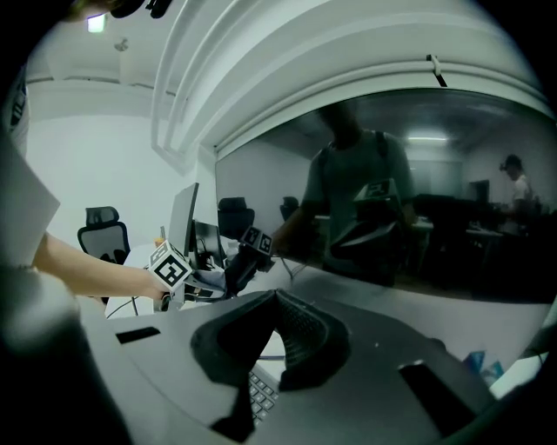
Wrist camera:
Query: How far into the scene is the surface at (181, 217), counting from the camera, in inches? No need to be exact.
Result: Depth: 19 in.
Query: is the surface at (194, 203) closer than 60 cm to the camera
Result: Yes.
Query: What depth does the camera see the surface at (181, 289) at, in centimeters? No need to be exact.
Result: Maybe 22 cm.
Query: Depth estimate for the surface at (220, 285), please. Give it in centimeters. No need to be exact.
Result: Roughly 32 cm.
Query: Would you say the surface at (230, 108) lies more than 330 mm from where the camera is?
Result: Yes.
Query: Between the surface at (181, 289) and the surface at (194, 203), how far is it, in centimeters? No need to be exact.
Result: Just about 30 cm.
